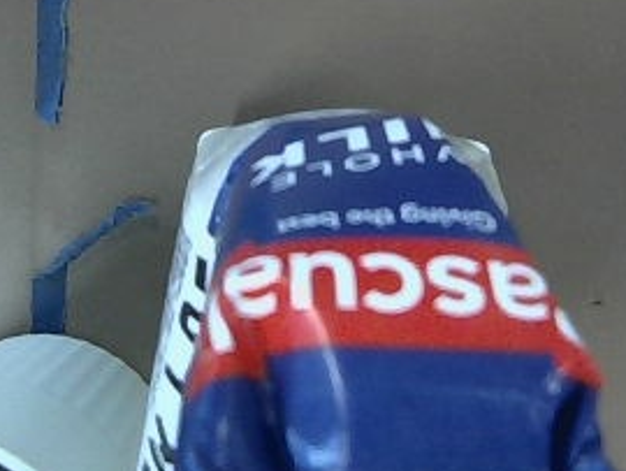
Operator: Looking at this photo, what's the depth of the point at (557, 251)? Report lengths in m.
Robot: 0.300 m
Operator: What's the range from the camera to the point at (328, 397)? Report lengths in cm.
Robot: 11.4 cm
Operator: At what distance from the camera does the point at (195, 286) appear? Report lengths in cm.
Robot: 18.5 cm
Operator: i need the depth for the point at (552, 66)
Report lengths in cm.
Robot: 29.3 cm
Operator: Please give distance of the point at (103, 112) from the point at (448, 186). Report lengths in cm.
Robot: 18.0 cm
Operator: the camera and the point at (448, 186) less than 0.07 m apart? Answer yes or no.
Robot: no
